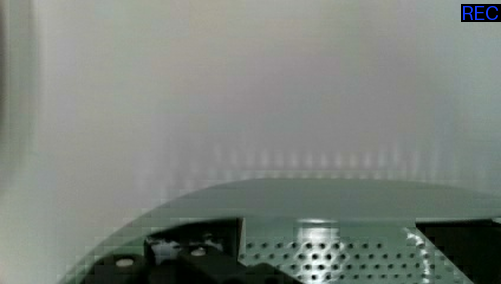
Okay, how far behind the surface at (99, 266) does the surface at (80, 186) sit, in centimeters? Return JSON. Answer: {"value_cm": 9.7}
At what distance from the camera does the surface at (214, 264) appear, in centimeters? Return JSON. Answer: {"value_cm": 9.5}
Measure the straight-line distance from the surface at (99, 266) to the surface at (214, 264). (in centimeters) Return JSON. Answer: {"value_cm": 2.9}
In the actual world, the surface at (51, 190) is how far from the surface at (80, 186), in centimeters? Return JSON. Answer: {"value_cm": 1.6}
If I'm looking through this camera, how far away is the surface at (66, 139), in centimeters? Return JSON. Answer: {"value_cm": 19.0}
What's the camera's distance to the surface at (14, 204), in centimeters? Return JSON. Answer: {"value_cm": 19.0}
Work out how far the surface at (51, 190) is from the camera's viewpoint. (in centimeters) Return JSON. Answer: {"value_cm": 19.1}
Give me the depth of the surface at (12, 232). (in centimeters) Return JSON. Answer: {"value_cm": 19.0}
